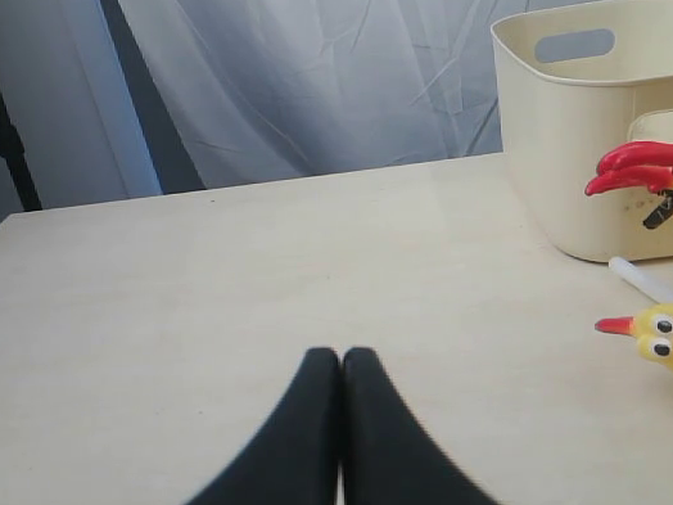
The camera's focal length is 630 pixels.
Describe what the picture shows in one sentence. A dark gripper points over a mostly empty pale tabletop, with a cream bin, a red object, a white stick-like item and a yellow toy with a red beak at the right, and a pale sheet hanging behind.
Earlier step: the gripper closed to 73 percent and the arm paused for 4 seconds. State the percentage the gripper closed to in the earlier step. 73 percent
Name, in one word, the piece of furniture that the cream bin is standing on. Table
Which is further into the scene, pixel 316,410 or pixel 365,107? pixel 365,107
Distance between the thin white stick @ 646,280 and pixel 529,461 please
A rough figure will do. 18 cm
